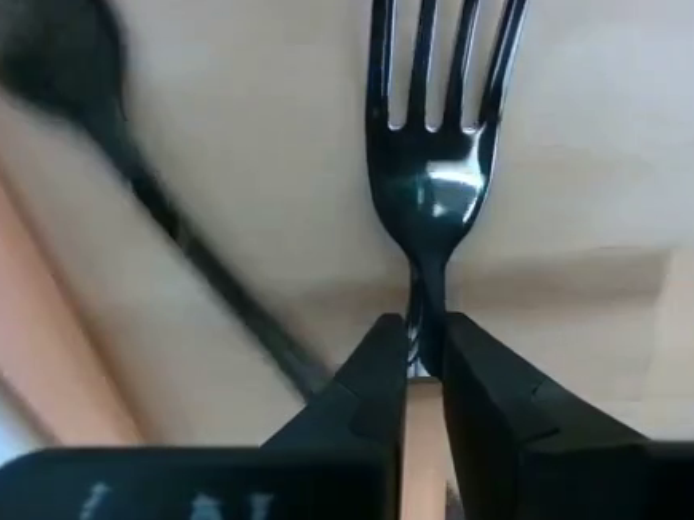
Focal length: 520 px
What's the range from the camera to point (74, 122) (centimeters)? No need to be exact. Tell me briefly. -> The camera sees point (74, 122) at a depth of 10 centimeters.
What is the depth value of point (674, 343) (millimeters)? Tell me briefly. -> Point (674, 343) is at a depth of 123 millimeters.
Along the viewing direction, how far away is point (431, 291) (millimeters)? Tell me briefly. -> Point (431, 291) lies at roughly 105 millimeters from the camera.
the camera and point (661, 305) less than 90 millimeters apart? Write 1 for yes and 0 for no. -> 0
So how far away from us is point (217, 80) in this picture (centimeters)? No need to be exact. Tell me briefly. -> Along the camera's viewing axis, point (217, 80) is 10 centimeters out.
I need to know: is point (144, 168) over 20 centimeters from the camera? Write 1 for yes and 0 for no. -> 0
